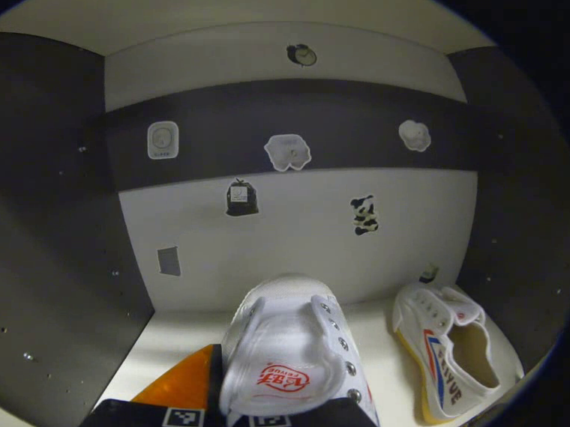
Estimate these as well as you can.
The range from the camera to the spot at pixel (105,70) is 0.181 metres.
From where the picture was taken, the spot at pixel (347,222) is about 0.277 metres away.
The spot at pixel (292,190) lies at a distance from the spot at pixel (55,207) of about 0.231 metres.
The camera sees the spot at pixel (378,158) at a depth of 0.258 metres.
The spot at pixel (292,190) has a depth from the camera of 0.258 metres.
